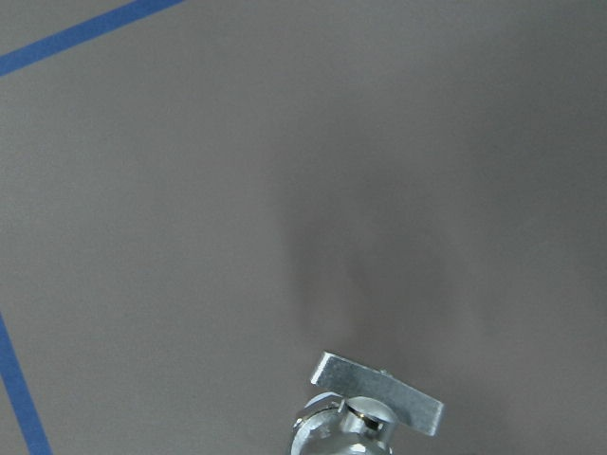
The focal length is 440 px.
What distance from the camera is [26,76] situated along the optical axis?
0.218 metres

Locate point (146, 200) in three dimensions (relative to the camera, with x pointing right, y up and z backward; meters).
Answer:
(-0.077, 0.014, -0.215)

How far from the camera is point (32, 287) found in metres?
0.214

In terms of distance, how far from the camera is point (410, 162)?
0.215 metres

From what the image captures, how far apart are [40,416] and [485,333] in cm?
21.8

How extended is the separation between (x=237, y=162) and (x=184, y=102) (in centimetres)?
4.0

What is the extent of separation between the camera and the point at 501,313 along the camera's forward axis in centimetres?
21.2

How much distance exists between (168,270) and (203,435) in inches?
3.18

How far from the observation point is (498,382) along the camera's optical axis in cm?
21.0

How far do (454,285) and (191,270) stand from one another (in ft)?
0.419

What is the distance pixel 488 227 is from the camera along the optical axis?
0.701ft

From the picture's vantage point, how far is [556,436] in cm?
20.9

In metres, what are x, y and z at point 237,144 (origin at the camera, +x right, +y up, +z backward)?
(-0.032, 0.042, -0.216)

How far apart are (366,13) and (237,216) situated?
120 mm

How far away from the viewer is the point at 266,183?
0.707 feet

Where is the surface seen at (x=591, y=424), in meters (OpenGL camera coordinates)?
(0.138, -0.093, -0.209)

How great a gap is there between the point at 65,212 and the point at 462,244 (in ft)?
0.636

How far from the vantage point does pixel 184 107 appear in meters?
0.217
